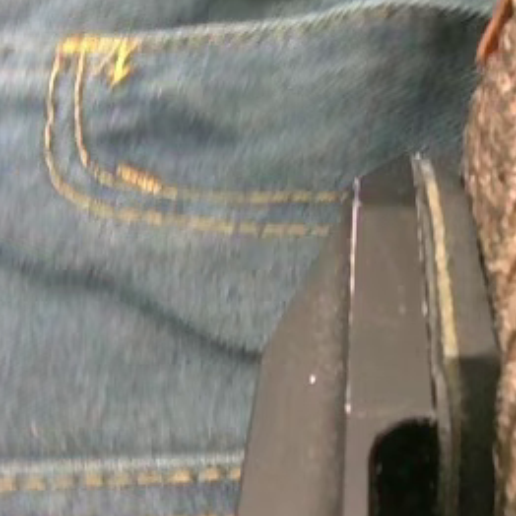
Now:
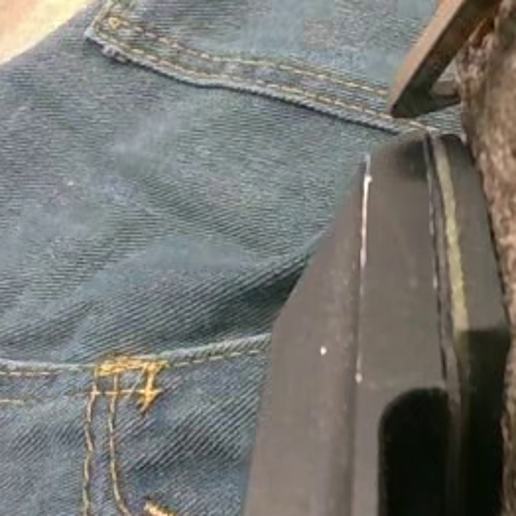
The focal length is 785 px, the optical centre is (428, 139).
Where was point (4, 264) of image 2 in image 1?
out of view
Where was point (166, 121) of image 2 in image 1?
out of view
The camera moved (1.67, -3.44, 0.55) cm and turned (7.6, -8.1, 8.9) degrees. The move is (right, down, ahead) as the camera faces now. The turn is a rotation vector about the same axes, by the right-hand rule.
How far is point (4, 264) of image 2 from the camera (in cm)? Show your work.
Same point in image 1: out of view, so can't triangulate
Depth by eye ~ 18.9 cm
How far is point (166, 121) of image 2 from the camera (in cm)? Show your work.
Same point in image 1: out of view, so can't triangulate
Depth by eye ~ 20.7 cm
